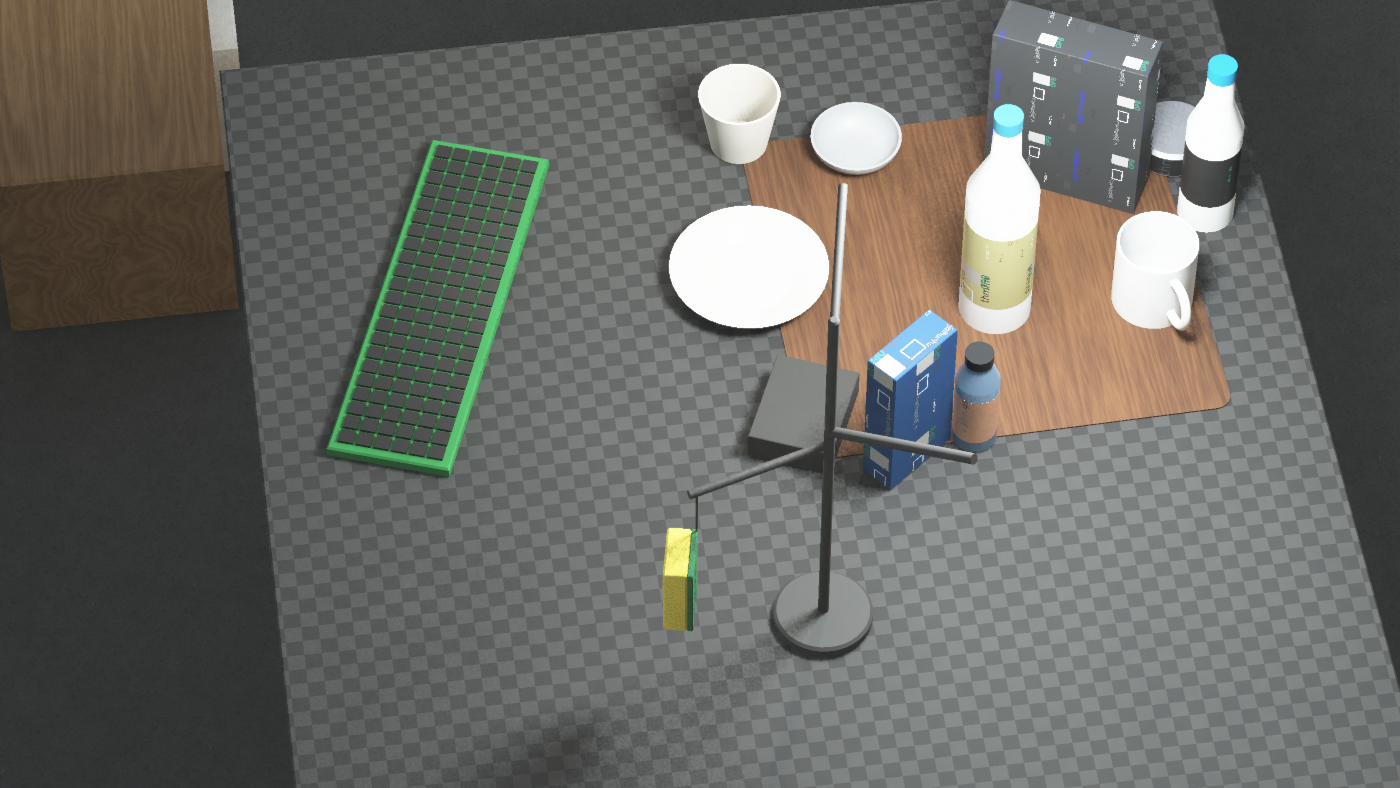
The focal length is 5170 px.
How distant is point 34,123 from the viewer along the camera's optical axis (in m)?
6.410

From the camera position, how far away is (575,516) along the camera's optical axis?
5266 mm

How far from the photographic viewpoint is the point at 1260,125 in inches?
267.62

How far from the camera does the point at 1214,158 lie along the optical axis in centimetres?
541.4

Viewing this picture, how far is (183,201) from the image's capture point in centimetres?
641.7

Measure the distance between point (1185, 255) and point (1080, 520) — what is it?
342 millimetres

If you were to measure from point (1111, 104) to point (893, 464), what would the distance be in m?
0.464

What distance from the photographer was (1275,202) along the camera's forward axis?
671.4 cm

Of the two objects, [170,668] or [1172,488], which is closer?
[1172,488]

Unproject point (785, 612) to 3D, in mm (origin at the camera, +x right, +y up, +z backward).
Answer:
(86, -219, -5174)

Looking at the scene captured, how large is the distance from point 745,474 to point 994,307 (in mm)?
544

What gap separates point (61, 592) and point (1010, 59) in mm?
1549

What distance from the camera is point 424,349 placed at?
538.1 cm

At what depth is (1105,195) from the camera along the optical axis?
551.2 cm

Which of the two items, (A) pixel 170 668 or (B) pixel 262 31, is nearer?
(A) pixel 170 668

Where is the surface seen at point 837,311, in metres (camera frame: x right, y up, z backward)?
(0.129, 0.077, -4.852)
